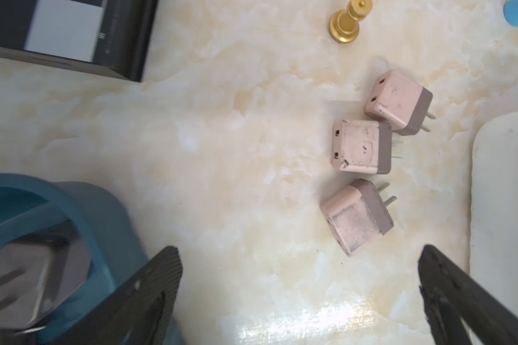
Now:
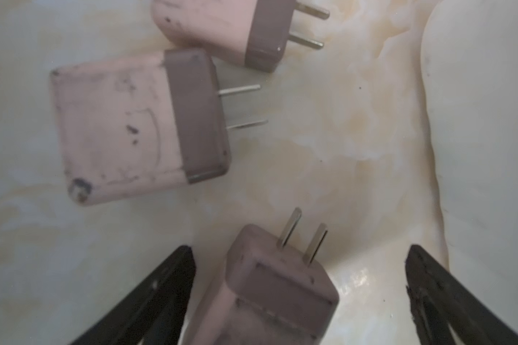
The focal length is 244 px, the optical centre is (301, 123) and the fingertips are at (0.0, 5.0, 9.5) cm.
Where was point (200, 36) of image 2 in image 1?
[390, 119]
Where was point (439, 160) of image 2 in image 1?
[474, 201]
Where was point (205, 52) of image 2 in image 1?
[391, 126]
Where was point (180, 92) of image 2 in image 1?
[381, 138]
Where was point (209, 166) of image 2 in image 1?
[385, 169]
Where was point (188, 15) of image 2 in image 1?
[388, 110]
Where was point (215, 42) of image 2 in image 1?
[394, 122]
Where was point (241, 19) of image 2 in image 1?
[406, 116]
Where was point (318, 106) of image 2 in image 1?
[418, 156]
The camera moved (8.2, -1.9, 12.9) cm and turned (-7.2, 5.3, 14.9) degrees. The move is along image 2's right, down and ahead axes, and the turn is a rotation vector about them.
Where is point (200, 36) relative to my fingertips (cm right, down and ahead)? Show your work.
Same point in image 1: (390, 119)
Lens distortion: small
With the camera's turn undone = (390, 119) rotated by (7.2, -5.3, -14.9) degrees = (359, 69)
Shift in x = 359 - 200 = 159 px
Pixels from centre = 359 - 301 = 58 px
Depth = (focal length * move right - pixels from centre * move ahead) / shift = (244 * 8.2 - 58 * 12.9) / 159 = (2000.8 - 748.2) / 159 = 1252.6 / 159 = 7.9 cm
Right of the camera: about -3.2 cm
Down from the camera: about -2.6 cm
Offset = (right, down, depth) - fingertips = (-3.2, -2.6, 7.9) - (0.0, 5.0, 9.5) = (-3.2, -7.6, -1.6) cm
Between the fingers? no
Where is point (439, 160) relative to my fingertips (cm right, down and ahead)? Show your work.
Same point in image 1: (474, 201)
Lens distortion: small, but non-square pixels can throw off triangulation
Depth: about 12.0 cm
Right of the camera = (x - centre x) * depth / focal length = (439 - 301) * 12.0 / 244 = 6.8 cm
Down from the camera = (y - centre y) * depth / focal length = (160 - 123) * 12.0 / 244 = 1.8 cm
Offset = (right, down, depth) - fingertips = (6.8, 1.8, 12.0) - (0.0, 5.0, 9.5) = (6.8, -3.2, 2.5) cm
Between the fingers? no
